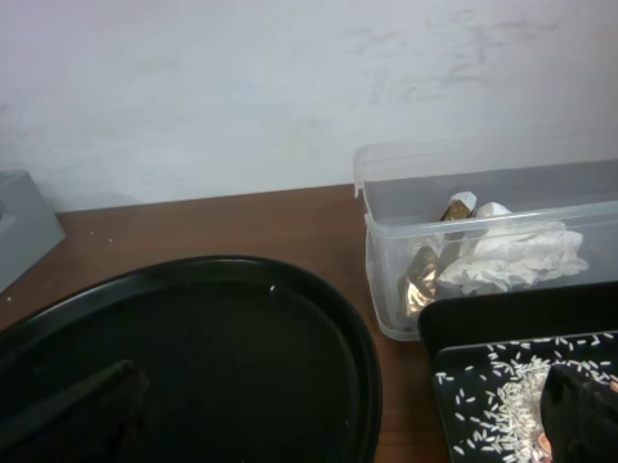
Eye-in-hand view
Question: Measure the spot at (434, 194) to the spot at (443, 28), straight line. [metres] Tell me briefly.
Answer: My estimate is 0.219 meters.

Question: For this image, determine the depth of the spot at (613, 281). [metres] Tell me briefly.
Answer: The camera is 0.301 meters from the spot at (613, 281).

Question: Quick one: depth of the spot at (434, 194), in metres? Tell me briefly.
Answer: Its depth is about 0.453 meters.

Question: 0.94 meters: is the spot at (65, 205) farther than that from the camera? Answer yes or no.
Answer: No

